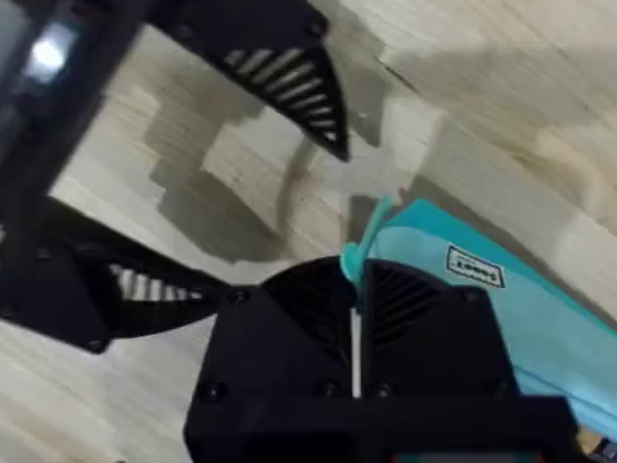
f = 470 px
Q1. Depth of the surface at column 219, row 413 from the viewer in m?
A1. Its depth is about 0.121 m.

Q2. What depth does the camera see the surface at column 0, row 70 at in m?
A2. Somewhere near 0.141 m.

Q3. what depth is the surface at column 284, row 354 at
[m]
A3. I'd say 0.141 m.

